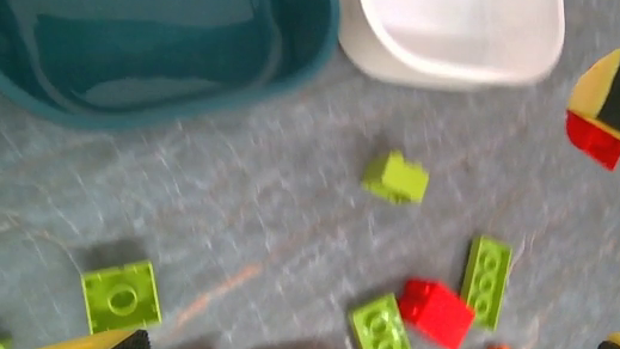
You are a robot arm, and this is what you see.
[request] Tell me the distance from the viewpoint to the green square brick at column 118, row 294.
[a] 233 mm
[b] 382 mm
[reply] a
[request] What's your best estimate of how long the yellow-green brick at column 487, row 267 is?
[a] 115 mm
[b] 62 mm
[c] 18 mm
[d] 33 mm
[reply] b
